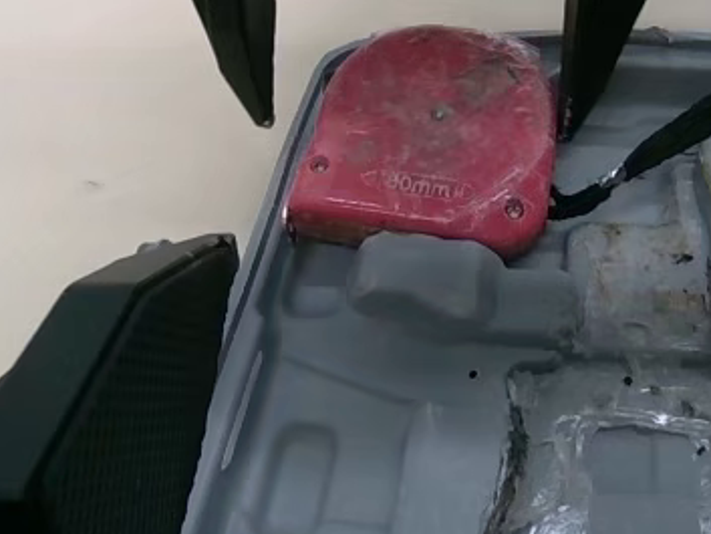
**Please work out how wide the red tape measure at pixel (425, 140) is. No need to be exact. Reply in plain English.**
Around 6cm across.

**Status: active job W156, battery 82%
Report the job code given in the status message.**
The job code is W156.

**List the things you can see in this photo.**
A red tape measure with a black strap sits in a worn grey moulded plastic case on a pale surface, with black gripper parts around it.

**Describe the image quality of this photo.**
The photo is somewhat soft and low in resolution, but it is lit well enough to make out the main objects.

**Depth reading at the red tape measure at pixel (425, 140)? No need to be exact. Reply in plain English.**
19cm, roughly.

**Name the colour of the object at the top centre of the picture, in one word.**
Red

